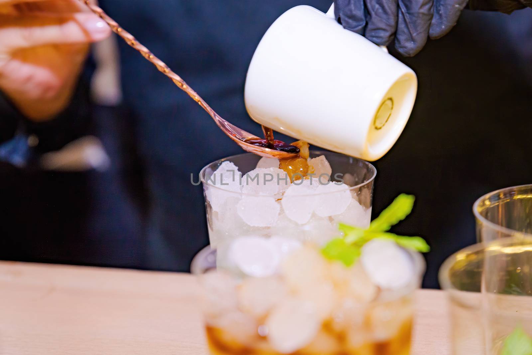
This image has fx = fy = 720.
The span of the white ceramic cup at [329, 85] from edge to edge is 57 millimetres.
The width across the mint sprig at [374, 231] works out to 40 millimetres.
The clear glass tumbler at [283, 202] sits 352 millimetres from the camera.
